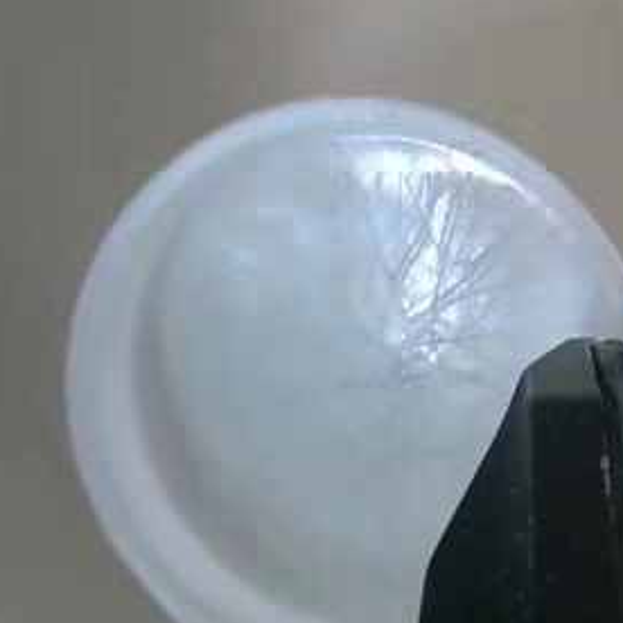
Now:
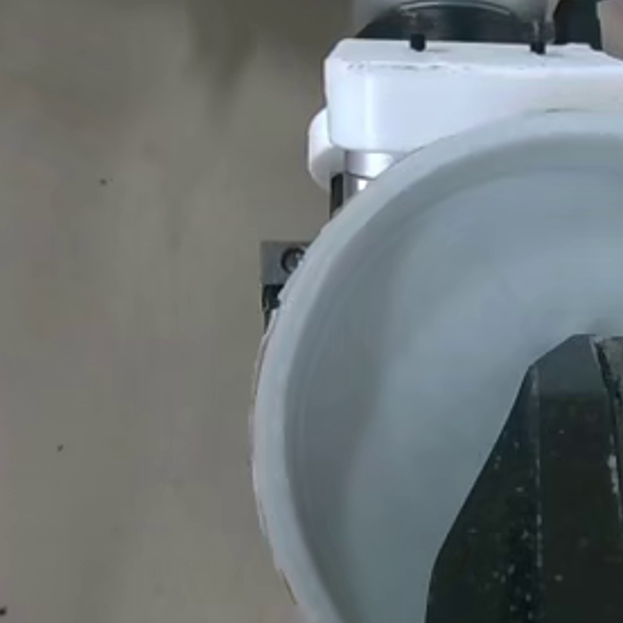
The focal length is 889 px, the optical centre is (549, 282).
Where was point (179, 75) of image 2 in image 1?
out of view
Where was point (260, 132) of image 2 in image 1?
out of view
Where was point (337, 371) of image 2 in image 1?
moved
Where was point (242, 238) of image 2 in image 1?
out of view
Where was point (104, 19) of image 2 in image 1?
out of view
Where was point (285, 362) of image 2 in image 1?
moved
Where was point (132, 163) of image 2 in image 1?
out of view
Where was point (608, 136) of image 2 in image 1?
moved
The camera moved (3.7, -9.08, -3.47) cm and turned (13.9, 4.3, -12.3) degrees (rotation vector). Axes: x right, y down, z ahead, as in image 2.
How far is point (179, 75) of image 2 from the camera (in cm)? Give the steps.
Match in image 1: out of view, so can't triangulate
Depth by eye ≈ 23.8 cm
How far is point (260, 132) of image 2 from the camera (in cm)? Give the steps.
Match in image 1: out of view, so can't triangulate
Depth by eye ≈ 23.8 cm
